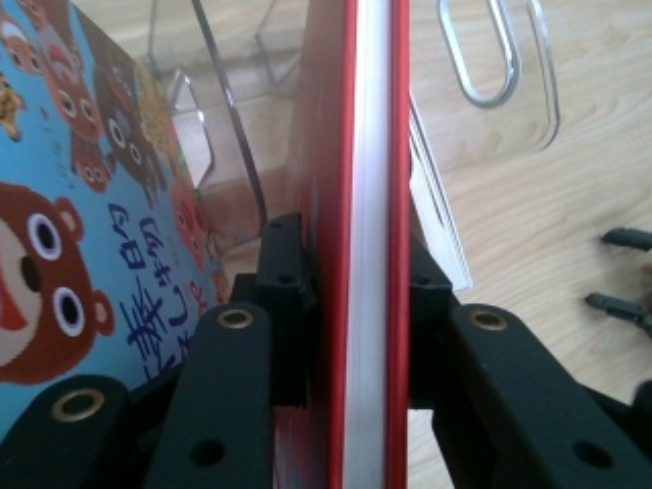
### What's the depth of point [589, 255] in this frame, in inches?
17.8

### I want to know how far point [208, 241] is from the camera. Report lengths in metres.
0.277

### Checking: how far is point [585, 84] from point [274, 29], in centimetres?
33.2

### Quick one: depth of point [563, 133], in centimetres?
45.0

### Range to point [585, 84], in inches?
18.4

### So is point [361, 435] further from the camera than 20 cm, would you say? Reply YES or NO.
NO

